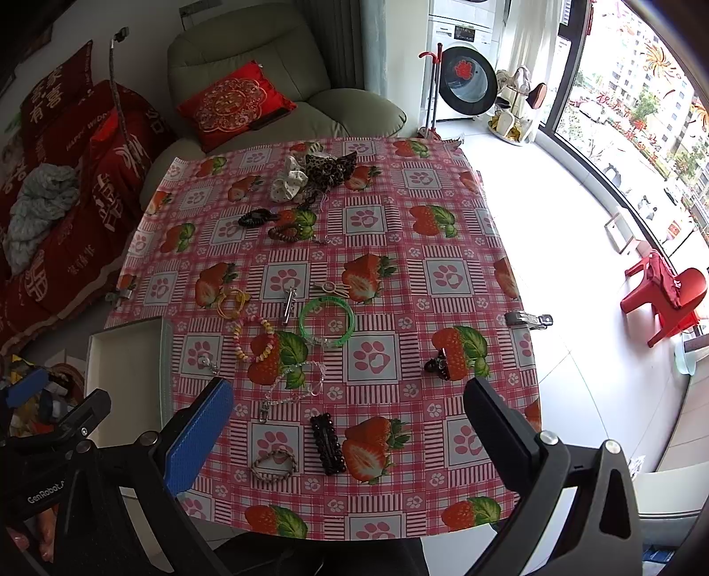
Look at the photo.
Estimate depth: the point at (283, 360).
360 millimeters or so.

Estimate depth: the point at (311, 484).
285 millimeters or so.

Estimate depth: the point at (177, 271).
440 millimeters or so.

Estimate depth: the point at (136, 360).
355 millimeters or so.

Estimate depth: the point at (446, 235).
445 millimeters or so.

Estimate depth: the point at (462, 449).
294 millimeters or so.

